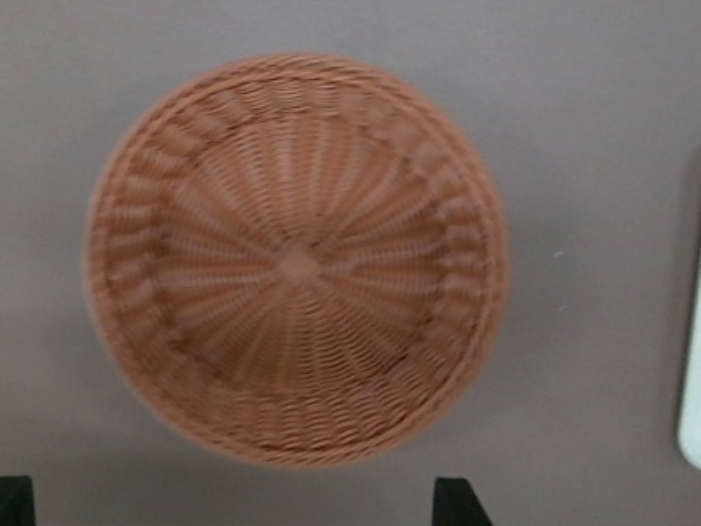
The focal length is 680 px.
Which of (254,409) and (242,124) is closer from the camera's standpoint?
(242,124)

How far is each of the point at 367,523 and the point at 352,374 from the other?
5.52 inches

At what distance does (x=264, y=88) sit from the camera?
1.490 ft

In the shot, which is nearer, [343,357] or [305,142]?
[305,142]

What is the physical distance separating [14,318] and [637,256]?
486 millimetres

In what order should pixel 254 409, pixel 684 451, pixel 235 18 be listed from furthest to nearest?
pixel 684 451 → pixel 254 409 → pixel 235 18

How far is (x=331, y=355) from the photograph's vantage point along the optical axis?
521mm

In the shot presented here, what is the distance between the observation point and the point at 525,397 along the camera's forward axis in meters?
0.55

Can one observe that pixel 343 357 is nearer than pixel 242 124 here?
No

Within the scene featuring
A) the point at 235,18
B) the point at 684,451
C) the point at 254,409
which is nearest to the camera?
the point at 235,18

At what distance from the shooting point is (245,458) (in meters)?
0.49

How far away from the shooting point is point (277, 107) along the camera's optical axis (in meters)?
0.48

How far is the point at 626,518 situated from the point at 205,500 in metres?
0.35

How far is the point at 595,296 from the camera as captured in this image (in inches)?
20.85

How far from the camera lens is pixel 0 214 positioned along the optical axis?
506 mm

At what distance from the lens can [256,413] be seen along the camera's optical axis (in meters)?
0.52

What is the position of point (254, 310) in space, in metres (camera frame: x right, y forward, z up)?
(-0.074, 0.515, -0.036)

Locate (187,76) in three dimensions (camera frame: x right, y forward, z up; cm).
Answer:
(-11.9, 48.8, 13.6)

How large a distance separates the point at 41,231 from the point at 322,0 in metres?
0.28

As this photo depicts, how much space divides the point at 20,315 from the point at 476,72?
1.305ft

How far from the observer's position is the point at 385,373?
1.712ft

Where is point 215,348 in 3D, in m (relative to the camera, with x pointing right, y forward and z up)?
(-0.105, 0.519, -0.067)

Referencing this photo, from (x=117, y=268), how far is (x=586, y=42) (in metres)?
0.37
